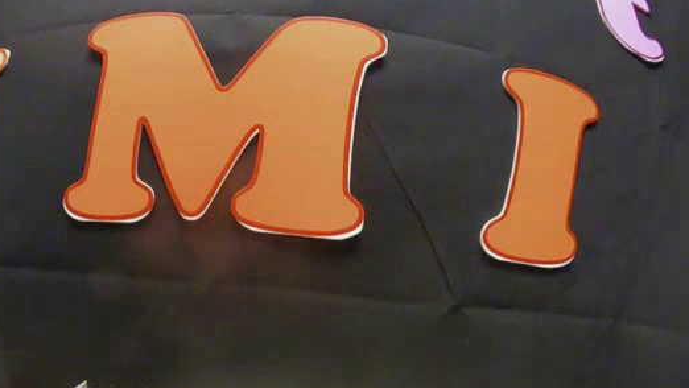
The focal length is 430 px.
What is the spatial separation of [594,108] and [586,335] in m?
0.356

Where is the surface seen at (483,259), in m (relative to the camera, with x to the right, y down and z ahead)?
(0.163, 0.079, 0.472)

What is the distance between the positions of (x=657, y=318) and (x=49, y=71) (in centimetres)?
94.1

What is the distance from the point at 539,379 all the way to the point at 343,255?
334 mm

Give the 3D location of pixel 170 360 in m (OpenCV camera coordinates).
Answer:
(-0.211, 0.220, 0.441)

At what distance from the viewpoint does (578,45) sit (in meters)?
0.528

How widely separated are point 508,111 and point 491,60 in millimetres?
80

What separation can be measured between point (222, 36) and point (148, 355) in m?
0.444

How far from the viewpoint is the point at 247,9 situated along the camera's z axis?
46.5 centimetres

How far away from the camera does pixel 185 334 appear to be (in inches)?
17.39

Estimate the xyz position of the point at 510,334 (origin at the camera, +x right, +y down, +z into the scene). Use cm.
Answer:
(21.3, 18.6, 47.6)

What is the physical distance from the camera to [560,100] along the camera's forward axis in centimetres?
49.9

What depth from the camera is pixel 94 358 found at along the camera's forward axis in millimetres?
431

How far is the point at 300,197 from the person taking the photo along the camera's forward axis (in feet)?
1.462

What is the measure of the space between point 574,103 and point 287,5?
382 millimetres

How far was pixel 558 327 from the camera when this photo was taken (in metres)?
0.485

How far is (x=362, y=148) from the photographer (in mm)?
457

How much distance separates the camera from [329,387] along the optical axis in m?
0.455
